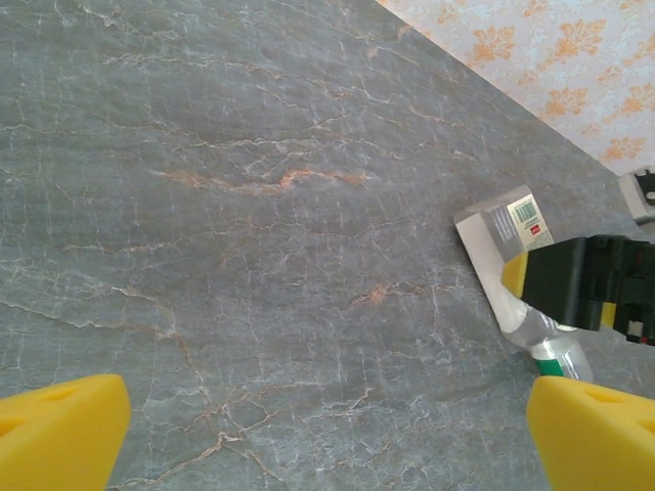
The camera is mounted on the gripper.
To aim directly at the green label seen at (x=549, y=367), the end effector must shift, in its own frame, down.
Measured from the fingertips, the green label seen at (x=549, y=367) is 362mm away.
